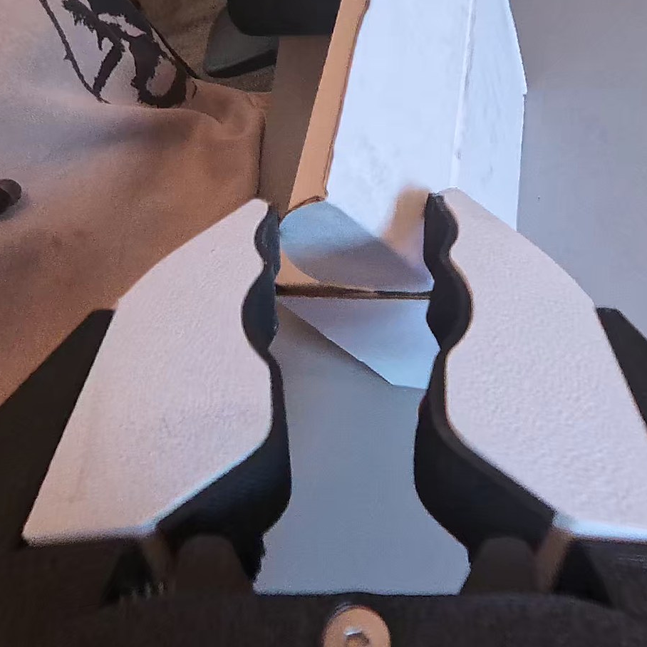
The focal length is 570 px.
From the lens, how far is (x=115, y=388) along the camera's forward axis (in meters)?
0.083

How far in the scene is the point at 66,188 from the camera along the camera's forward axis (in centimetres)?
29.1

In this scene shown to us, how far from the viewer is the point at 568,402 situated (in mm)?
77

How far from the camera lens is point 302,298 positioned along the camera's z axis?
0.163 m
